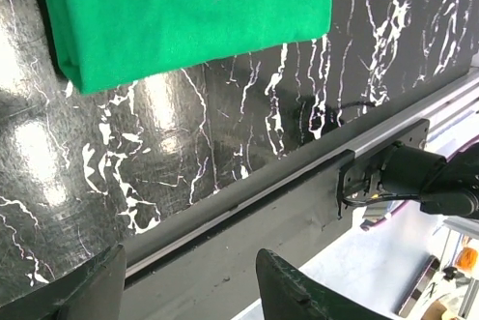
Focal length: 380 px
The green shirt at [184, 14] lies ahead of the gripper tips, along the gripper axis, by 15 centimetres.
